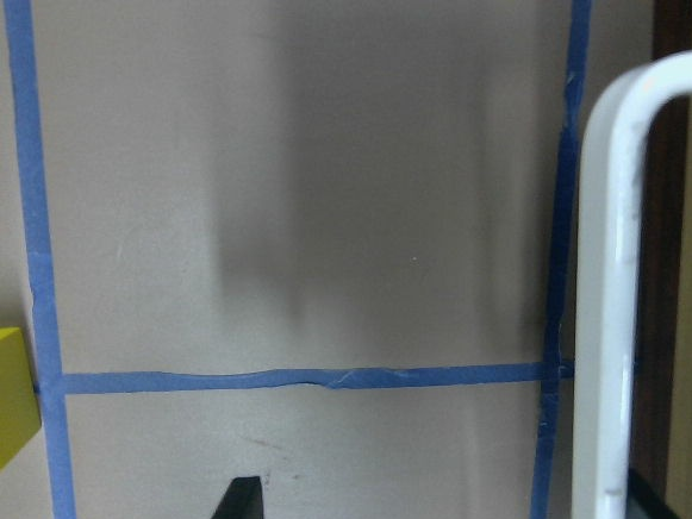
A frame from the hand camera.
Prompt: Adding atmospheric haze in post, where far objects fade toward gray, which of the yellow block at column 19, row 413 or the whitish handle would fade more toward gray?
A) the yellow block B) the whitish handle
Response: A)

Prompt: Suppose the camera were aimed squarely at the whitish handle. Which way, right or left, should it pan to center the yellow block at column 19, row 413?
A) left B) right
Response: A)

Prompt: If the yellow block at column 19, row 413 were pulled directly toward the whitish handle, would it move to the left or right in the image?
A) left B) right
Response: B)

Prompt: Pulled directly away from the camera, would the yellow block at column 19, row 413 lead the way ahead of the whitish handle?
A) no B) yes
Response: B)

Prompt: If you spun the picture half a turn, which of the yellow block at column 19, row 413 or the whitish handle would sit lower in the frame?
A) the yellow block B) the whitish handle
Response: B)

